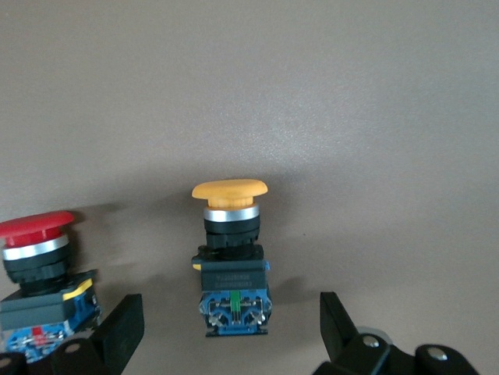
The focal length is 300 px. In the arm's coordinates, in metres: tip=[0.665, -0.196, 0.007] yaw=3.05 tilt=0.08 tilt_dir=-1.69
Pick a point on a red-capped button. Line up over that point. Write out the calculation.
Red-capped button: pixel (26, 230)
Where the gripper would land: (231, 298)
Error right in the picture ≈ -0.103 m
Error up in the picture ≈ 0.040 m
Picture right, in the arm's axes = (cos(yaw), sin(yaw)) = (cos(3.05), sin(3.05)) = (-0.996, 0.091)
Picture up, in the arm's axes = (-sin(yaw), cos(yaw)) = (-0.091, -0.996)
Move = error right · picture right + error up · picture up = -0.103 · (-0.996, 0.091) + 0.040 · (-0.091, -0.996) = (0.099, -0.049) m
Target = tip + move = (0.665, -0.196) + (0.099, -0.049) = (0.764, -0.245) m
Distance to move = √(0.099² + (-0.049)²) = 0.110 m
Lined up before moving (within 0.02 m)? 0.110 ≥ 0.02, so no
